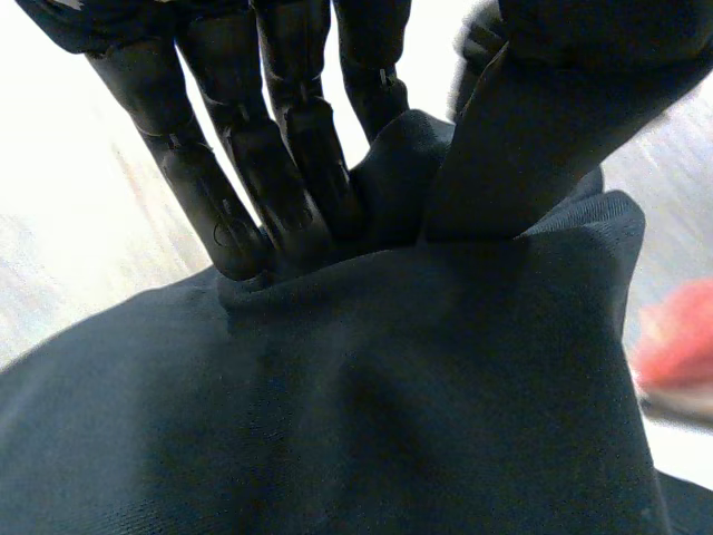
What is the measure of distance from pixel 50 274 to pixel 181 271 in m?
0.169

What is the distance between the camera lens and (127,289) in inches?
24.82

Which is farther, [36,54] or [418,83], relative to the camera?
[418,83]

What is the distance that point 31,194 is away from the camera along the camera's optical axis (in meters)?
0.623

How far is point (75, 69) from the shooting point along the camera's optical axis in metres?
0.699

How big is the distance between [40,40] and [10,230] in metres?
0.326

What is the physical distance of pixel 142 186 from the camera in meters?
0.680

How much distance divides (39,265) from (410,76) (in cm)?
78.3

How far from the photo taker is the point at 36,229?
0.612m

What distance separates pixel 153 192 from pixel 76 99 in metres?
0.192

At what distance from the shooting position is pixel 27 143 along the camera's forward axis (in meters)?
0.640

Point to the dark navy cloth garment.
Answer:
[368,402]

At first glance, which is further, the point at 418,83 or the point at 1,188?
the point at 418,83

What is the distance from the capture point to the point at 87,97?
2.269 feet

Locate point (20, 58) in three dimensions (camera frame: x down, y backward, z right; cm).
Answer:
(-33.0, -67.3, -52.2)

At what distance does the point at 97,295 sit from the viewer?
2.014ft

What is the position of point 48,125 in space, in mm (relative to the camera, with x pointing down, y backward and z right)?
(-222, -658, -470)
